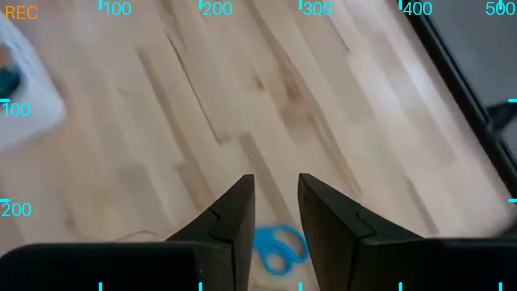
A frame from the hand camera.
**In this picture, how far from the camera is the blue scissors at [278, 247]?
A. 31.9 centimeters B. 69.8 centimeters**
A

